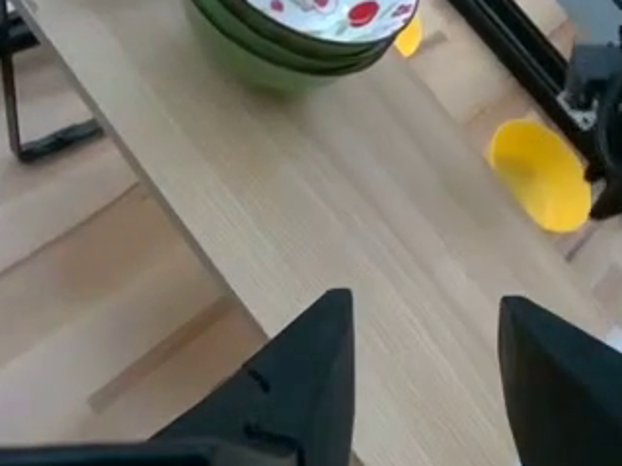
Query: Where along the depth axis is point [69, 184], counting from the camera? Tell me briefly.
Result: Looking through the camera, point [69, 184] is about 440 millimetres away.
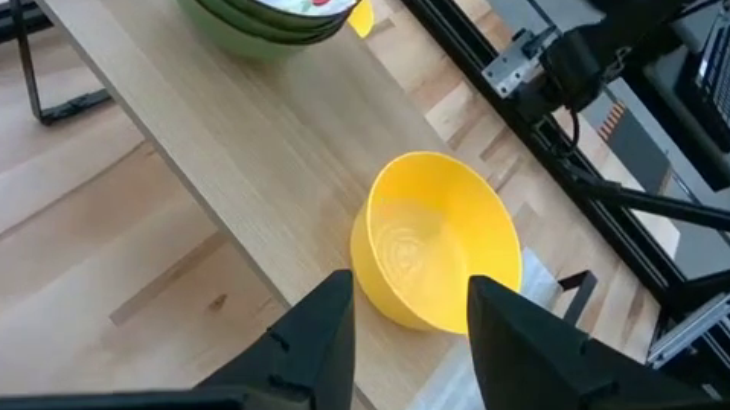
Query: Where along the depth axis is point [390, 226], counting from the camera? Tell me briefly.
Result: Looking through the camera, point [390, 226] is about 323 millimetres away.
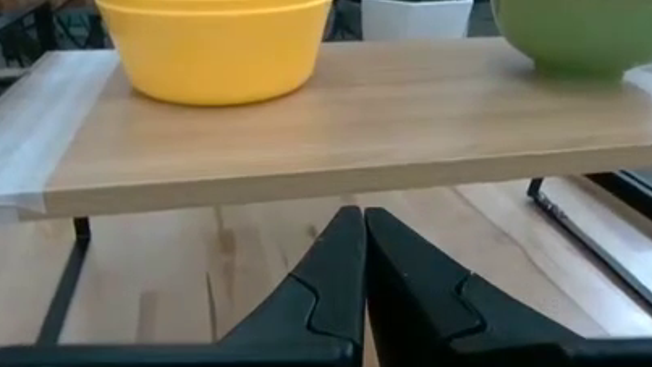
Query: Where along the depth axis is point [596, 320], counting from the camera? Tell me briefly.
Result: Looking through the camera, point [596, 320] is about 333 millimetres away.
